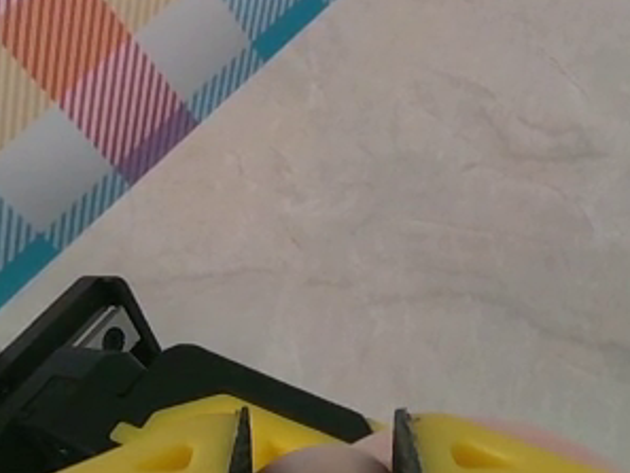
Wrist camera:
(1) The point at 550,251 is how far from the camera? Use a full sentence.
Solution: The estimated depth of the point at 550,251 from the camera is 48.1 cm.
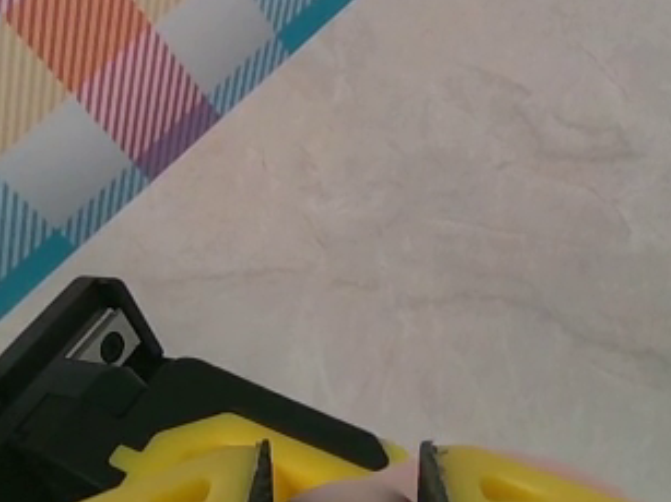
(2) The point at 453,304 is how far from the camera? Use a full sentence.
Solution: The estimated depth of the point at 453,304 from the camera is 49.4 cm.
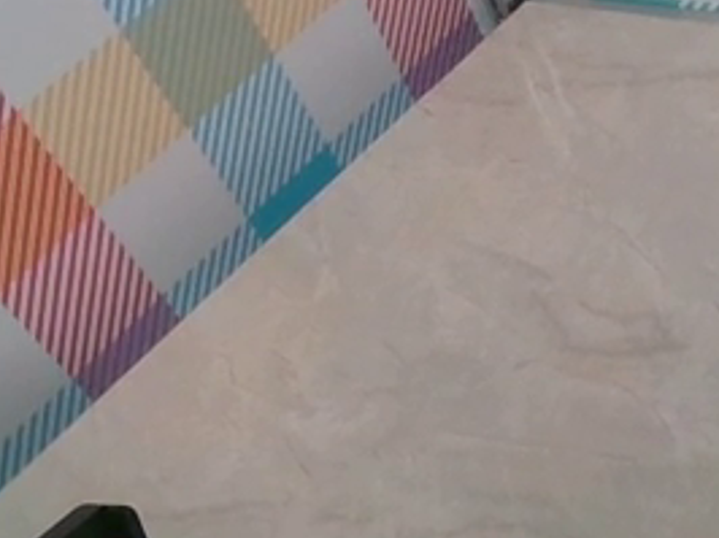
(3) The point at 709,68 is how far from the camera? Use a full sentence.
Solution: The estimated depth of the point at 709,68 from the camera is 66.5 cm.
